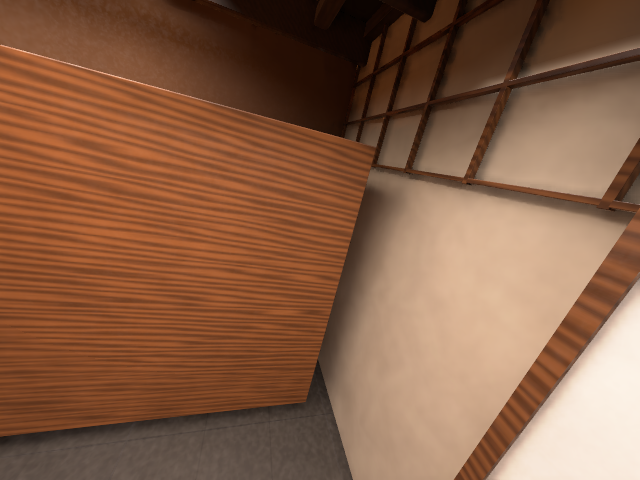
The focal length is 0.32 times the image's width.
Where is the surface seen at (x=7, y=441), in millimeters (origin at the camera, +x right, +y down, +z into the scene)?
(-2445, 1577, 1787)

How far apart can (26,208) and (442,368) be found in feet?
8.009

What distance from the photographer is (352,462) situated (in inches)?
81.28

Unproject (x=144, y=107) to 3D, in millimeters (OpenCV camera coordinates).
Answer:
(-916, -691, 1191)

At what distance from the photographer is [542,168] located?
37.53 inches

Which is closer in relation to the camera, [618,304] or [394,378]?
[618,304]

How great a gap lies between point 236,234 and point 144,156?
65.6 centimetres

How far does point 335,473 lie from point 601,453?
221.8 cm

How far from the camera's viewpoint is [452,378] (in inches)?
48.50

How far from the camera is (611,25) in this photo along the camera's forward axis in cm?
80.7

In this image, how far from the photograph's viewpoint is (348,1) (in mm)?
2315

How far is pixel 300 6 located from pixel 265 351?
3.436 meters

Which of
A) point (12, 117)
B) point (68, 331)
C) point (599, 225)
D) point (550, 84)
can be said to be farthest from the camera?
point (68, 331)

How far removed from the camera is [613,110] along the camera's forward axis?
30.71 inches

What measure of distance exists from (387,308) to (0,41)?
13.787ft

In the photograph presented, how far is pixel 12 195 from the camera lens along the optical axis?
1189mm

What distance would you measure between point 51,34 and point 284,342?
11.825 feet

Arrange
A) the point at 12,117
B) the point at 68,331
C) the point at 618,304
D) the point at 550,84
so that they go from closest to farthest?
1. the point at 618,304
2. the point at 550,84
3. the point at 12,117
4. the point at 68,331

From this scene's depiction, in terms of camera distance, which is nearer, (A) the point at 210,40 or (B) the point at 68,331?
(B) the point at 68,331

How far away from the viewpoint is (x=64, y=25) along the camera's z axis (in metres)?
2.149

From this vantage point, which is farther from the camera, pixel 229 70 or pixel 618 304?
pixel 229 70

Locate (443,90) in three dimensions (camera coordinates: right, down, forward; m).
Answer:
(0.824, -0.997, 1.523)

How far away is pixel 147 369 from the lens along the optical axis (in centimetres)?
177.3
